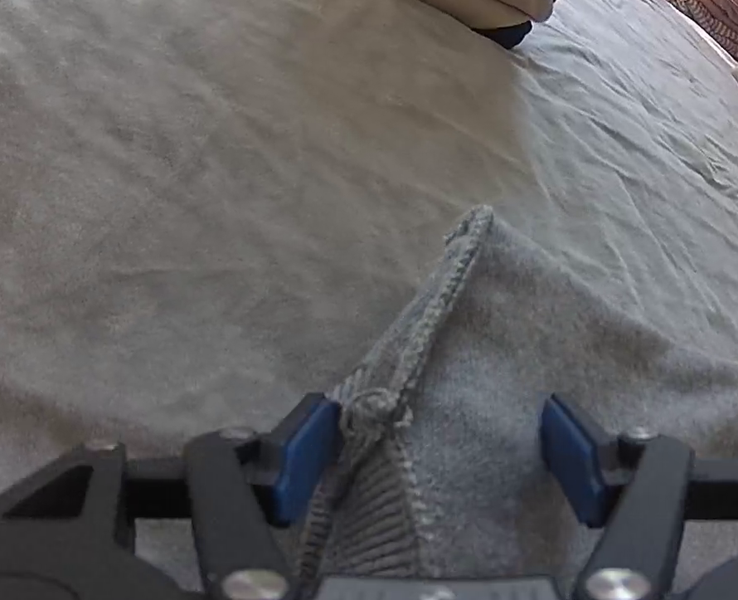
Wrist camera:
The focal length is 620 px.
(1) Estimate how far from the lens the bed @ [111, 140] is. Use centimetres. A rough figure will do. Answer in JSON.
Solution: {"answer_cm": 20}
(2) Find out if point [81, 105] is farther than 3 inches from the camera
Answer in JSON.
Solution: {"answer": true}
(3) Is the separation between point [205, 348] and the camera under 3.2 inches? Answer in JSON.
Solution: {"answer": false}
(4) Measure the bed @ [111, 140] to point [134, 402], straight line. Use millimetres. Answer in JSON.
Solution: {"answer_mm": 96}
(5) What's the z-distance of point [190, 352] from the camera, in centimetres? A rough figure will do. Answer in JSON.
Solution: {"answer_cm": 17}
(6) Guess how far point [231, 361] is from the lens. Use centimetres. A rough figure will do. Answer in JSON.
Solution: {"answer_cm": 18}
